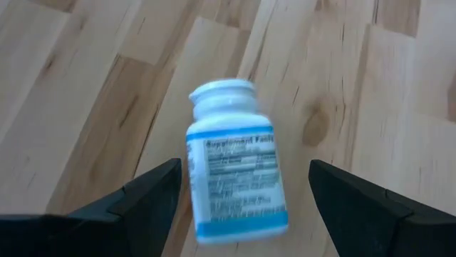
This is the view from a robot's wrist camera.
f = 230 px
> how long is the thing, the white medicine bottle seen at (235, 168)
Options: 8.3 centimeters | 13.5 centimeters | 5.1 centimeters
8.3 centimeters
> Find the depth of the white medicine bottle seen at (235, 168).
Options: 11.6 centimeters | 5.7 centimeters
11.6 centimeters
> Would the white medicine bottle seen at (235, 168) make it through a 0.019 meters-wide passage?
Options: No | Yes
No
